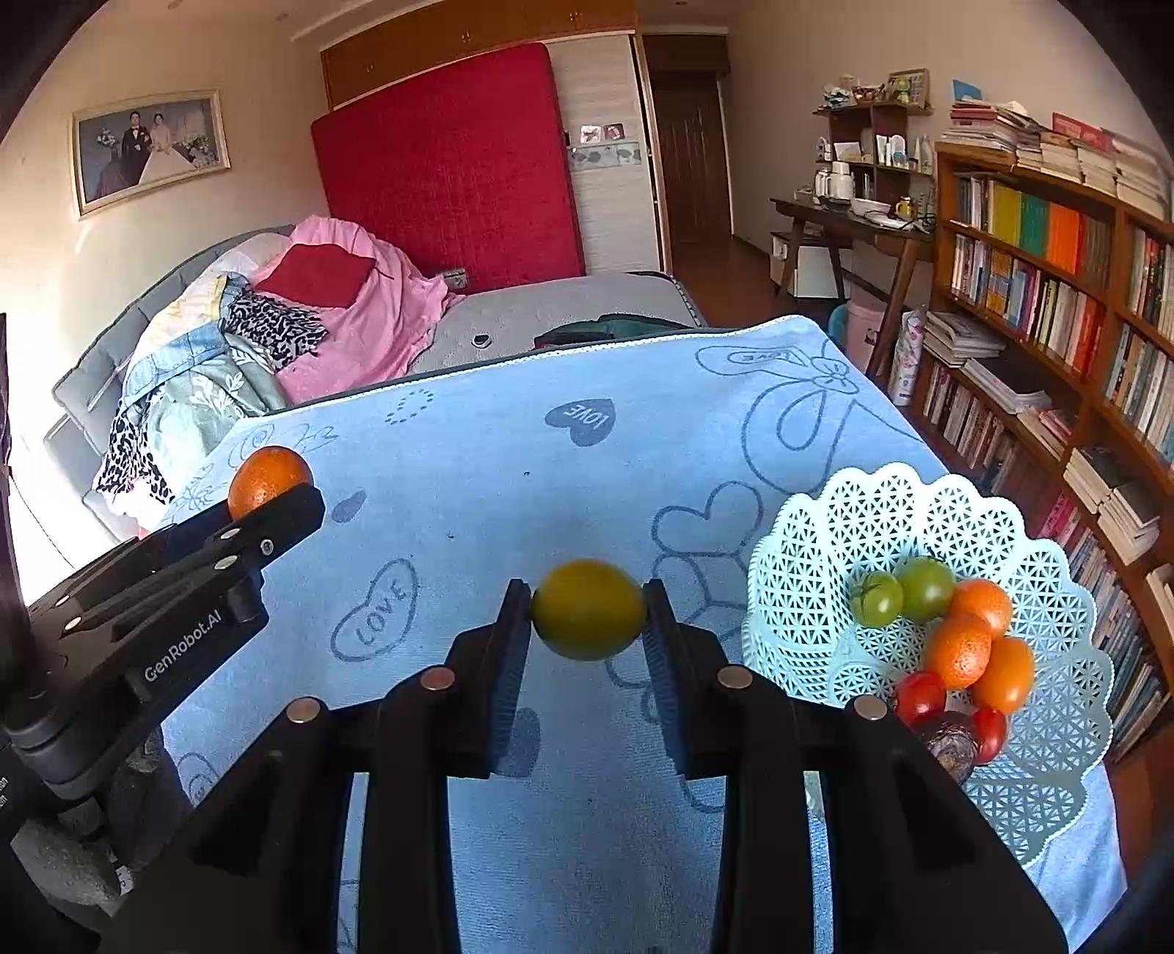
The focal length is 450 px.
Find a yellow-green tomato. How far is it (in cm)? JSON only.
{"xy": [589, 610], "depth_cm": 10.7}
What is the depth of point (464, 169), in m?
2.365
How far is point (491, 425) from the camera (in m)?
0.410
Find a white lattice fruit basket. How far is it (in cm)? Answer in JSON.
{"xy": [844, 558], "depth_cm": 20.9}
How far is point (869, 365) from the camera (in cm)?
145.0
